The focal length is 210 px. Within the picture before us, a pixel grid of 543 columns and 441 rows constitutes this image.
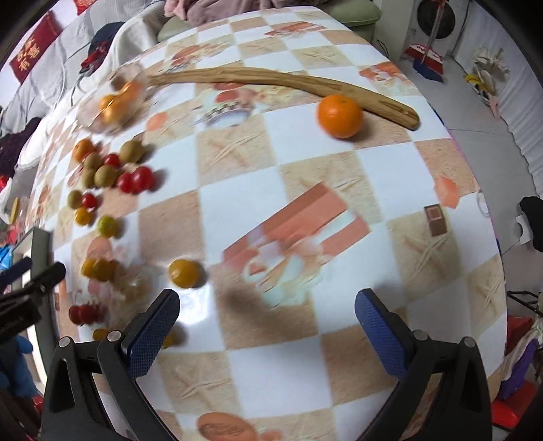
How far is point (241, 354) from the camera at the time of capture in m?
0.127

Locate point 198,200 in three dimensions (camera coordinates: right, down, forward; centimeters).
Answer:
(-5.5, -2.5, 16.0)

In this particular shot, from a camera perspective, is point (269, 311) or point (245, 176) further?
point (245, 176)

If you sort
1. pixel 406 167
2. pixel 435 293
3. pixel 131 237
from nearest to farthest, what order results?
pixel 435 293
pixel 406 167
pixel 131 237

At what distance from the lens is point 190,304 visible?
14.0 centimetres

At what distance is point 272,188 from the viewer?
0.153 meters

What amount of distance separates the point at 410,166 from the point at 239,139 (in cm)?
15.2

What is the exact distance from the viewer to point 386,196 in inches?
5.46

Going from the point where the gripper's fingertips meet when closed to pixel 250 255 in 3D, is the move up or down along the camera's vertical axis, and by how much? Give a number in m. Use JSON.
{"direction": "up", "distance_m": 0.020}

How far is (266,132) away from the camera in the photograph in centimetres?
16.7

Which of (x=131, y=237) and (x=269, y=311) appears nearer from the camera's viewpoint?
(x=269, y=311)

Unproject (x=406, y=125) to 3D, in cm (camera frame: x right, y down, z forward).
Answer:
(13.2, -10.0, 14.6)

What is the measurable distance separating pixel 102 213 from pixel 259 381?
22.2 cm

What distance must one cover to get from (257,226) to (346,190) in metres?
0.071

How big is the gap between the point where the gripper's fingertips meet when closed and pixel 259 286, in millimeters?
10

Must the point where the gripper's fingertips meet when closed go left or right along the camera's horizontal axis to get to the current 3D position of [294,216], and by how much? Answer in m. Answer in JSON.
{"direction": "right", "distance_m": 0.019}

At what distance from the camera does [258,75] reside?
0.178 m

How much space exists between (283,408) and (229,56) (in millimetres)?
396

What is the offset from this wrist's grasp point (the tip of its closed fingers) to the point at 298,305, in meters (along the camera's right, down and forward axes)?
(0.020, 0.012, 0.001)

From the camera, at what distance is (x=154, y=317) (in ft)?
0.255

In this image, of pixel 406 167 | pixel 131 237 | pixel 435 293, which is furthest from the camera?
pixel 131 237

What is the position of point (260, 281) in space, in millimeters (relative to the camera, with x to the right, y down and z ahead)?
(-4, 34, 138)

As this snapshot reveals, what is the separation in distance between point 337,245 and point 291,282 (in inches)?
1.56

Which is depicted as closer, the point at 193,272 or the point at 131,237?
the point at 193,272

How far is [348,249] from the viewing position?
13.4 cm

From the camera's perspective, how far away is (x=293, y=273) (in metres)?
0.136

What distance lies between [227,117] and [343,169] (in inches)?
4.70
